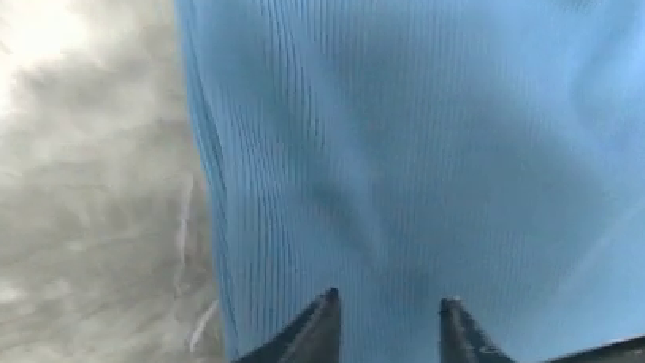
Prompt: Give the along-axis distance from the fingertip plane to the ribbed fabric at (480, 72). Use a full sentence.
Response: The along-axis distance from the fingertips to the ribbed fabric at (480, 72) works out to 68 millimetres.

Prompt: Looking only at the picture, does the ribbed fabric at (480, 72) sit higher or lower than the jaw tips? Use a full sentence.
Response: In the picture, the ribbed fabric at (480, 72) appears higher than the jaw tips.

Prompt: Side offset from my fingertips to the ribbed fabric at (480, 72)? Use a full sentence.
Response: The off-center distance of the ribbed fabric at (480, 72) from the gripper centerline is 24 millimetres to the right.

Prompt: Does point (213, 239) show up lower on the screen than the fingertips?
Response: No.

